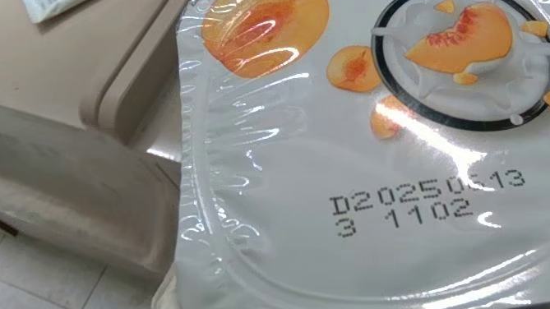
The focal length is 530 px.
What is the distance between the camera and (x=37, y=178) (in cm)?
99.6

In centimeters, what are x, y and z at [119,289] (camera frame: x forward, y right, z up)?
(131.9, -36.4, -31.9)

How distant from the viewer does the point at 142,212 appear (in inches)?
34.39

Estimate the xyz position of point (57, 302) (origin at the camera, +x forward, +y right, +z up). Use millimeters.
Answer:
(1350, -516, -353)

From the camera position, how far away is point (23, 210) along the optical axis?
1.014 meters

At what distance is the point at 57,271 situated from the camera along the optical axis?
4.548 ft

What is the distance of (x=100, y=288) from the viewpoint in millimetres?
1333

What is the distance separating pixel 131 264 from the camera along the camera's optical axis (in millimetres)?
980

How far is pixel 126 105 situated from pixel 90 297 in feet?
3.524

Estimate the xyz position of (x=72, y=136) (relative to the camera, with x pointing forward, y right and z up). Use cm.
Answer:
(42.6, -15.3, 1.5)

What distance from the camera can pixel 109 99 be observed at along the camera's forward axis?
37.8 centimetres

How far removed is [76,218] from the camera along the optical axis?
0.968 m

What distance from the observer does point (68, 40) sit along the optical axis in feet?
1.484
